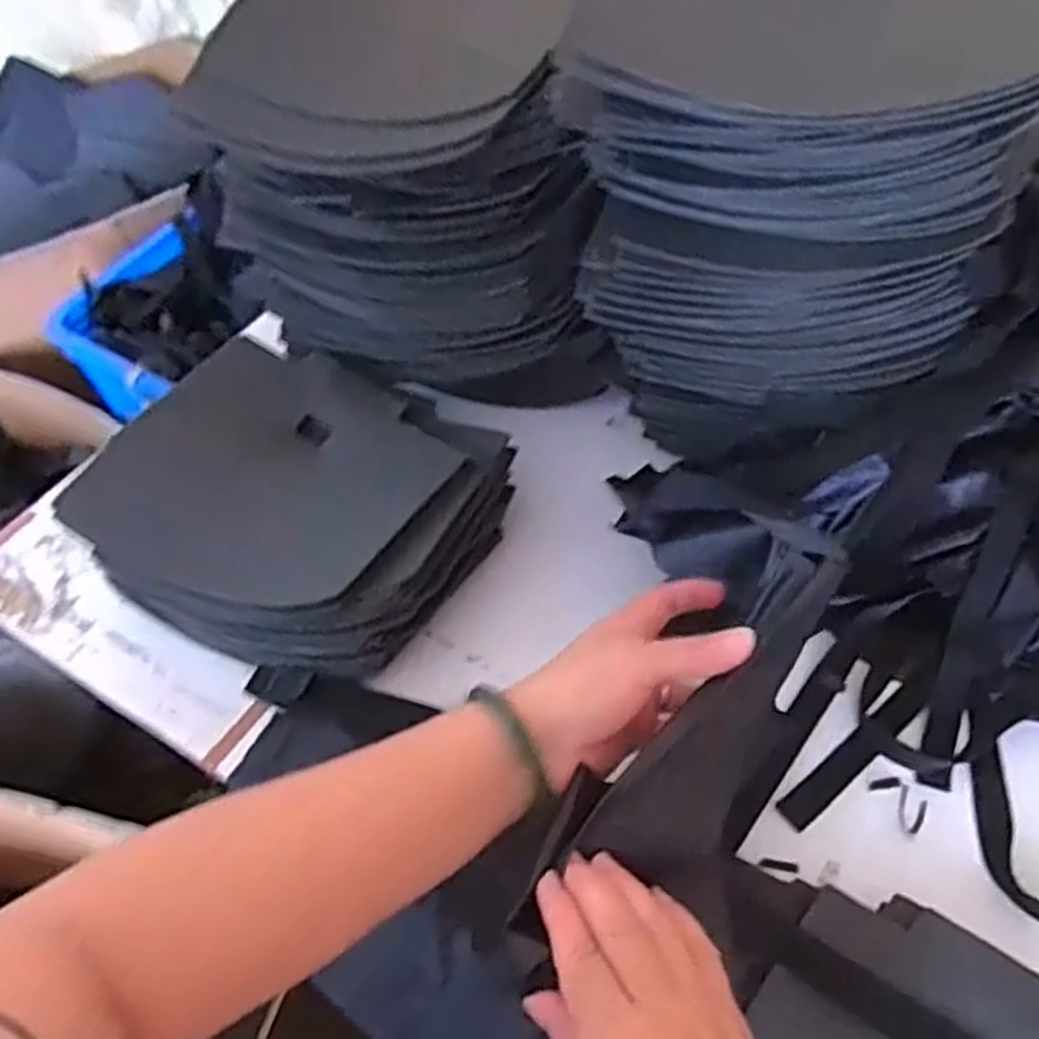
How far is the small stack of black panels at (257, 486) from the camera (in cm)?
61.2
